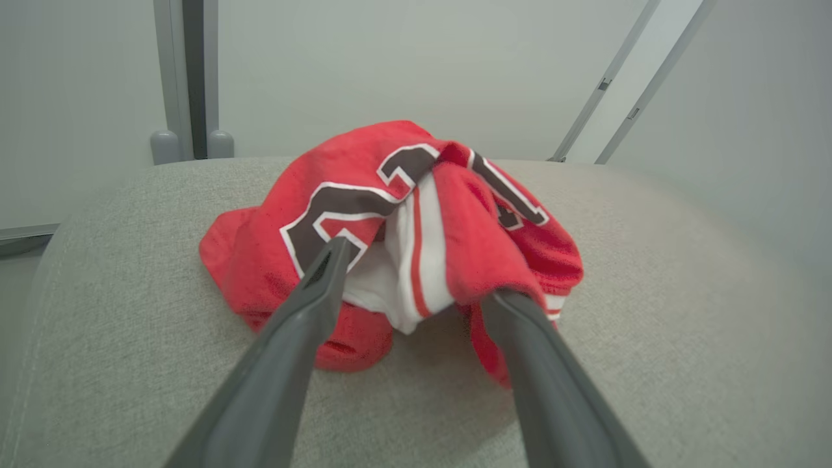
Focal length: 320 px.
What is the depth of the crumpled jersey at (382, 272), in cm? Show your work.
Real size ≈ 11.9 cm
Endpoints: (325, 369), (460, 143)
Size in pixels = √((460 - 325)² + (369 - 143)²) = 263 px
Distance = focal length · real size / size in pixels = 320 · 11.9 / 263 = 14.5 cm
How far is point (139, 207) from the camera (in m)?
0.219
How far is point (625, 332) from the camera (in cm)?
22.9
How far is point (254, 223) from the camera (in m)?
0.143
